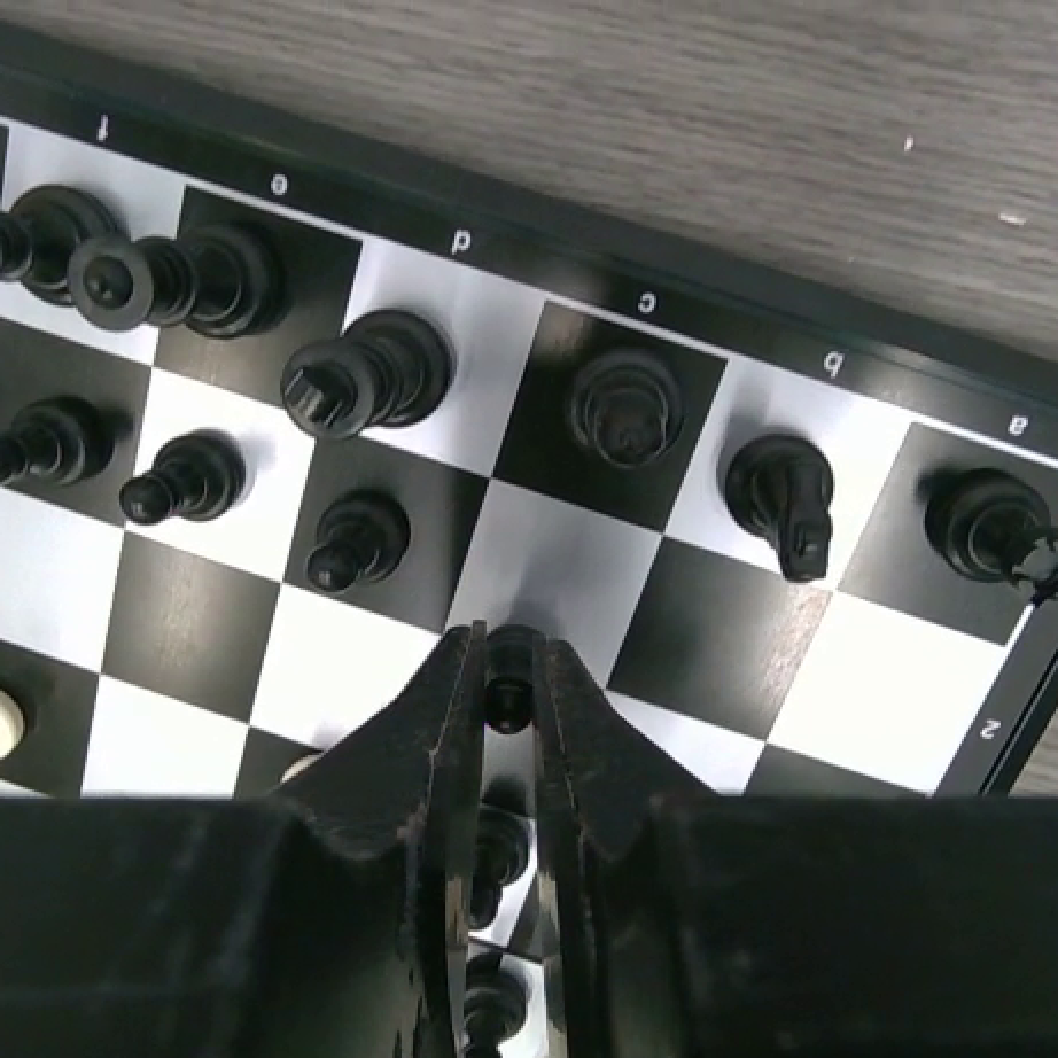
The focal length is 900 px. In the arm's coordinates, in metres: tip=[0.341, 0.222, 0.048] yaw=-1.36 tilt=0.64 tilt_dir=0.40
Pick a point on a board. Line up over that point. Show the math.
Board: at (175, 659)
Going straight down, the gripper lands at: (507, 654)
Gap right in the image ≈ -0.067 m
Gap up in the image ≈ -0.010 m
Image right, in the arm's axes = (cos(yaw), sin(yaw)) = (cos(-1.36), sin(-1.36)) = (0.209, -0.978)
Image up, in the arm's axes = (-sin(yaw), cos(yaw)) = (0.978, 0.209)
Move = gap right · image right + gap up · image up = -0.067 · (0.209, -0.978) + (-0.010) · (0.978, 0.209) = (-0.024, 0.063) m
Goal = tip + move = (0.341, 0.222) + (-0.024, 0.063) = (0.317, 0.285) m
Length of the move = √((-0.024)² + 0.063²) = 0.067 m
Already lined up (within 0.02 m)? 0.067 ≥ 0.02, so no
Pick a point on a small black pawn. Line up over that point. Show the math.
Small black pawn: at (193, 480)
Going straight down, the gripper lands at: (507, 654)
Gap right in the image ≈ -0.052 m
Gap up in the image ≈ 0.028 m
Image right, in the arm's axes = (cos(yaw), sin(yaw)) = (cos(-1.36), sin(-1.36)) = (0.209, -0.978)
Image up, in the arm's axes = (-sin(yaw), cos(yaw)) = (0.978, 0.209)
Move = gap right · image right + gap up · image up = -0.052 · (0.209, -0.978) + 0.028 · (0.978, 0.209) = (0.017, 0.057) m
Goal = tip + move = (0.341, 0.222) + (0.017, 0.057) = (0.358, 0.279) m
Length of the move = √(0.017² + 0.057²) = 0.059 m
Already lined up (within 0.02 m)? 0.059 ≥ 0.02, so no
